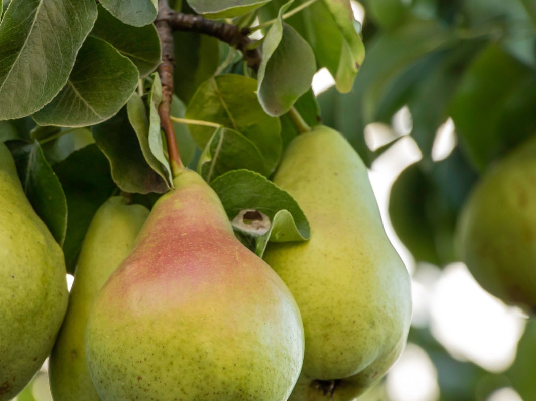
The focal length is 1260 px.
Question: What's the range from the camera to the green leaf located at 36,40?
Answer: 17.2 in.

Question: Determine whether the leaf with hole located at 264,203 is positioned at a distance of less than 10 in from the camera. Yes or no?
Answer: No.

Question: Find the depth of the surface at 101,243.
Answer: 18.8 in.

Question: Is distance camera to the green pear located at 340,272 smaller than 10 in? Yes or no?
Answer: No.

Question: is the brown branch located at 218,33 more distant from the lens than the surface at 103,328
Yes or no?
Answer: Yes.

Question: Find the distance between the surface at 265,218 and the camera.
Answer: 18.4 in.

